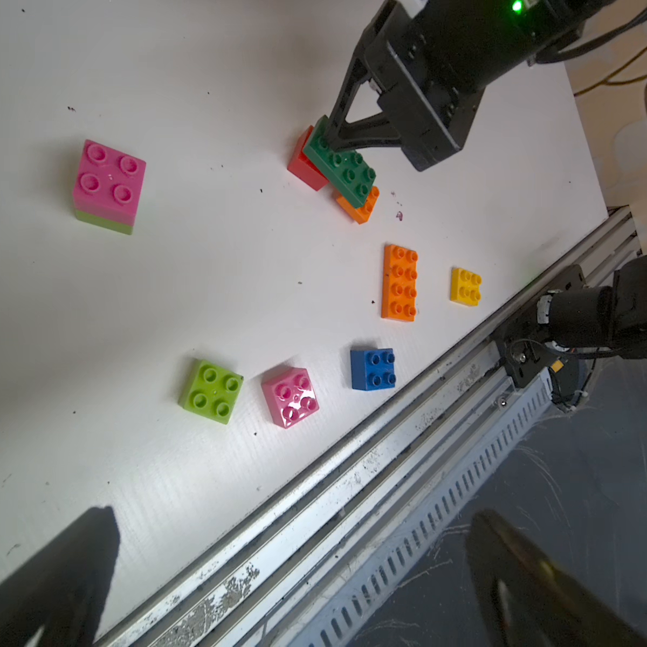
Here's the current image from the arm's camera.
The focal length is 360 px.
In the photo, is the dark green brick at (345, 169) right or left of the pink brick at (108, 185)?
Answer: right
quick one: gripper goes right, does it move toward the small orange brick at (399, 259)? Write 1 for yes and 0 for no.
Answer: 1
